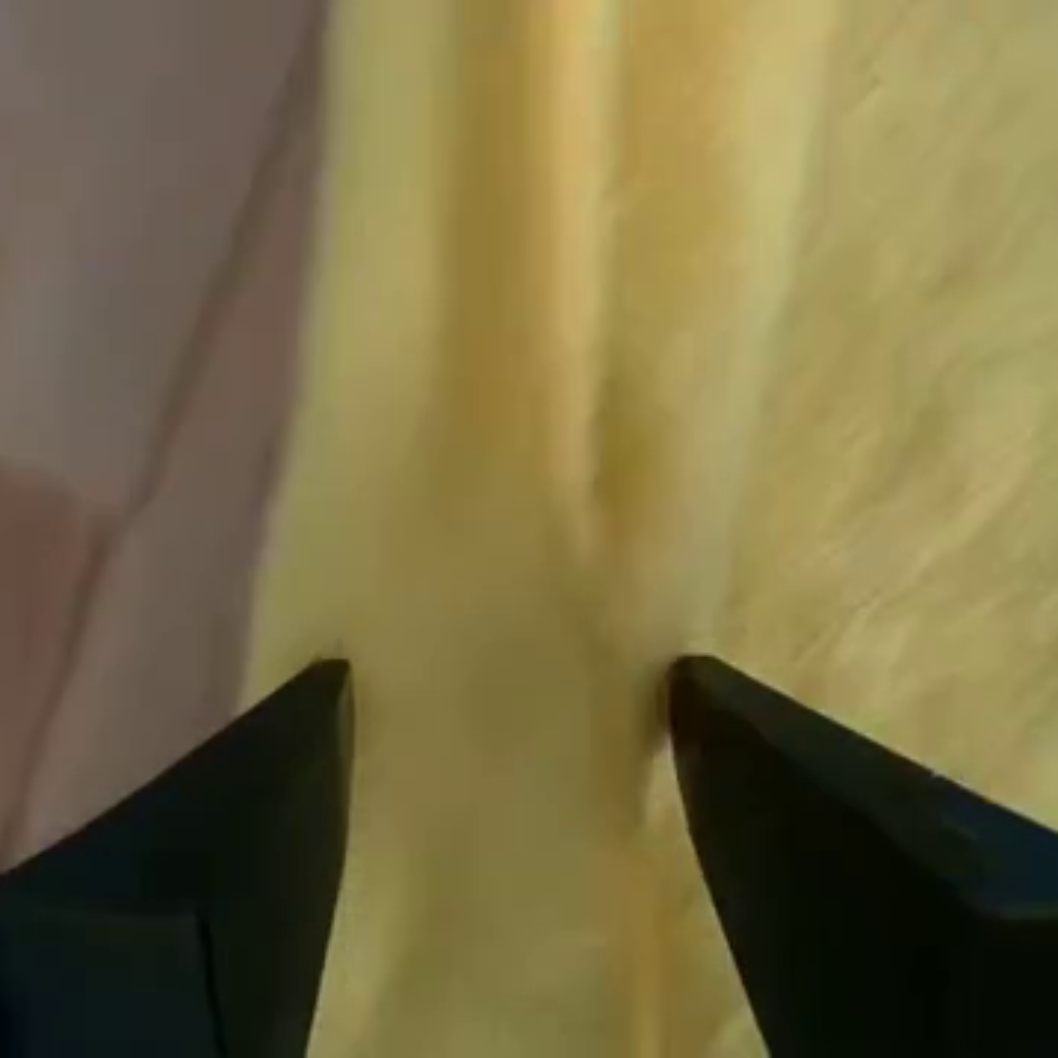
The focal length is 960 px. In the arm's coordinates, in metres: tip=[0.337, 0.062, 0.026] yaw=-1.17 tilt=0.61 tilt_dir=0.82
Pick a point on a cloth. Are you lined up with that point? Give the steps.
Cloth: at (580, 506)
Going straight down, the gripper lands at: (564, 704)
Error right in the picture ≈ 0.004 m
Error up in the picture ≈ 0.029 m
Picture right, in the arm's axes = (cos(yaw), sin(yaw)) = (cos(-1.17), sin(-1.17)) = (0.390, -0.921)
Picture up, in the arm's axes = (-sin(yaw), cos(yaw)) = (0.921, 0.390)
Move = error right · picture right + error up · picture up = 0.004 · (0.390, -0.921) + 0.029 · (0.921, 0.390) = (0.028, 0.008) m
Target = tip + move = (0.337, 0.062) + (0.028, 0.008) = (0.365, 0.070) m
Length of the move = √(0.028² + 0.008²) = 0.029 m
Lined up (within 0.02 m)? 0.029 ≥ 0.02, so no
